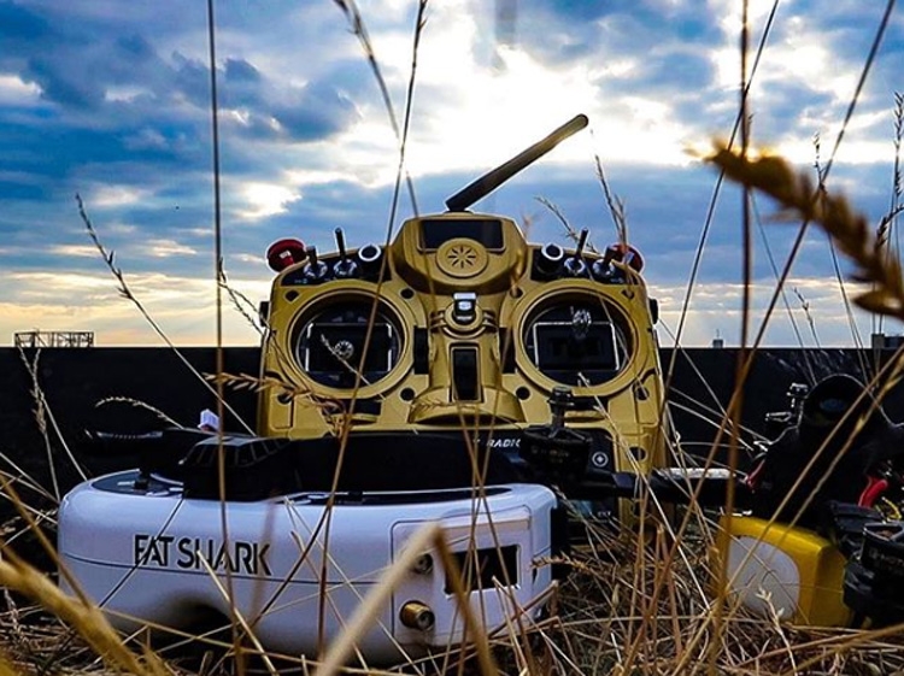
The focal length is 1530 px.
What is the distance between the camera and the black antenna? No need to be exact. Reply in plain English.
The distance from the camera to the black antenna comes out to 31 in.
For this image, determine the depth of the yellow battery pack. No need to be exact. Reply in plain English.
The camera depth at the yellow battery pack is 21 in.
